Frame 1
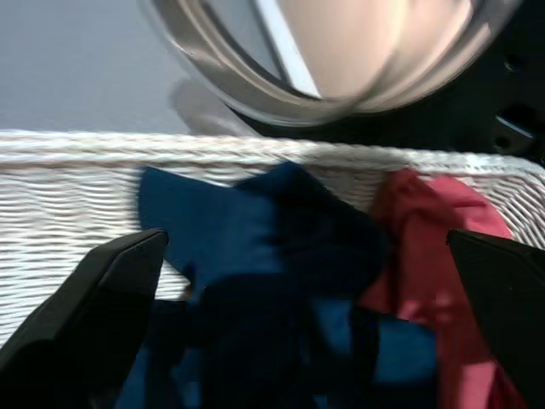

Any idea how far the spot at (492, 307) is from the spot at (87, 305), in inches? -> About 3.9 in.
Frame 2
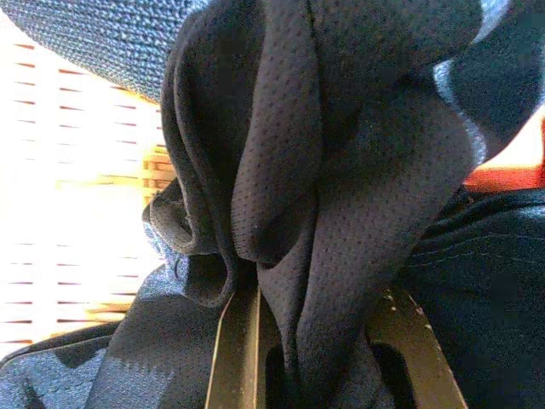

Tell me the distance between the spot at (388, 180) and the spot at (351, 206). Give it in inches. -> About 0.3 in.
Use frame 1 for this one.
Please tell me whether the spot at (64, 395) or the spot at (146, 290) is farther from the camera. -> The spot at (146, 290).
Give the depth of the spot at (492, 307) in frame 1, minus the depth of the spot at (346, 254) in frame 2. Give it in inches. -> 1.1 in.
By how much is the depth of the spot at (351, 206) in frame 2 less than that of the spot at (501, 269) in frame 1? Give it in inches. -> 1.0 in.
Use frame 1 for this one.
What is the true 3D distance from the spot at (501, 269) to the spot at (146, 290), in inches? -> About 3.8 in.
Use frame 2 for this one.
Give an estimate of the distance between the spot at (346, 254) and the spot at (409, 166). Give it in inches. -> About 0.7 in.
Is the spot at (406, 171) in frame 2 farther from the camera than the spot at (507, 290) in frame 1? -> No.
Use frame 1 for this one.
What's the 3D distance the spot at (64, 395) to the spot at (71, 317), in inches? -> About 0.6 in.
